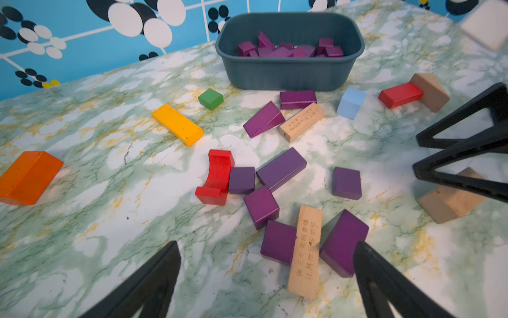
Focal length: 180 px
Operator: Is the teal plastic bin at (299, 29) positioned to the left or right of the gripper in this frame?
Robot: right
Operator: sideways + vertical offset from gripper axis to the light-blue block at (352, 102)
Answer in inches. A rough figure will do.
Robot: right: 5 inches, up: 1 inch
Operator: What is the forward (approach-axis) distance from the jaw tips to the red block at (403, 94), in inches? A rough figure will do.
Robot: approx. 9 inches
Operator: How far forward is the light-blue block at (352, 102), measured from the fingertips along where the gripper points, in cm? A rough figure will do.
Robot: approx. 20 centimetres
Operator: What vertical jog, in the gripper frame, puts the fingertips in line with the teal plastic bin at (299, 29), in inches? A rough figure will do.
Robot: up: 5 inches
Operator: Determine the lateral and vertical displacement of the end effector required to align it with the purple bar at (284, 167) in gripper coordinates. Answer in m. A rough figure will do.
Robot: right: 0.03 metres, down: 0.03 metres
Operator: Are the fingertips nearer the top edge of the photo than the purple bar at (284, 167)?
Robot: no
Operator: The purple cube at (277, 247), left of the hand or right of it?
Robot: right
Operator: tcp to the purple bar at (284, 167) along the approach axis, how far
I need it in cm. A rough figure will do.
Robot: approx. 13 centimetres
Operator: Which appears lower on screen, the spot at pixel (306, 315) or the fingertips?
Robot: the spot at pixel (306, 315)
